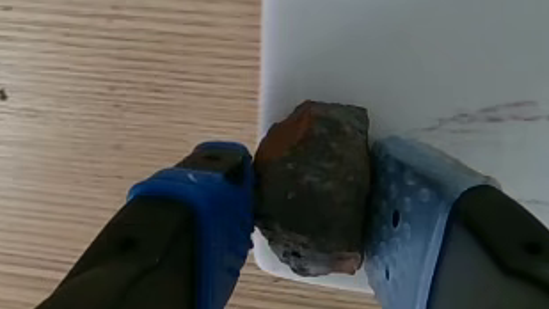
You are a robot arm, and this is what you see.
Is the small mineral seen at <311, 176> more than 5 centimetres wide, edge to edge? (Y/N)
N
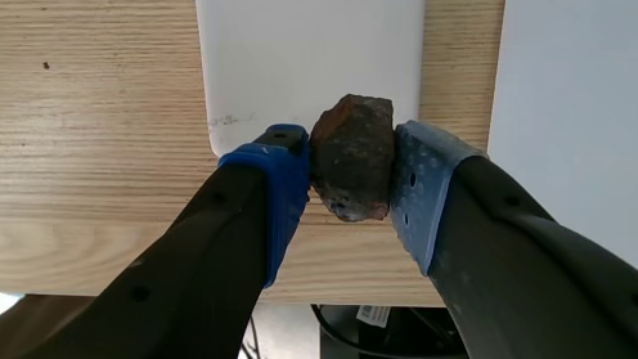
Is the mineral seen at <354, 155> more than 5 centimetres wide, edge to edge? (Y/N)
N
